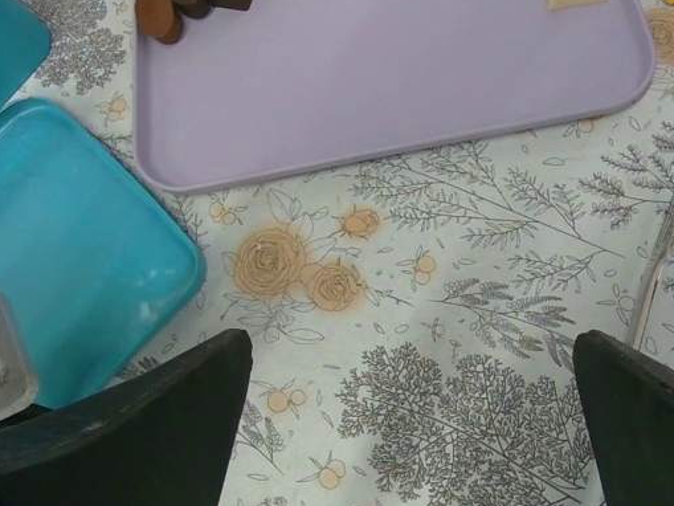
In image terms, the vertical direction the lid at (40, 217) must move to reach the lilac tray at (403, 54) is up.
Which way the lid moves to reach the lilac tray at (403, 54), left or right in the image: right.
